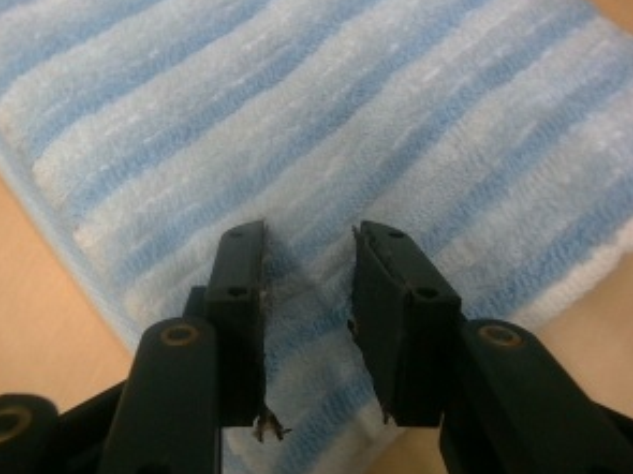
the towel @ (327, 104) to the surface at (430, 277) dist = 6.7 centimetres
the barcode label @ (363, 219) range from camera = not in this picture
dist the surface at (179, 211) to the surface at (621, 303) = 11.3 centimetres
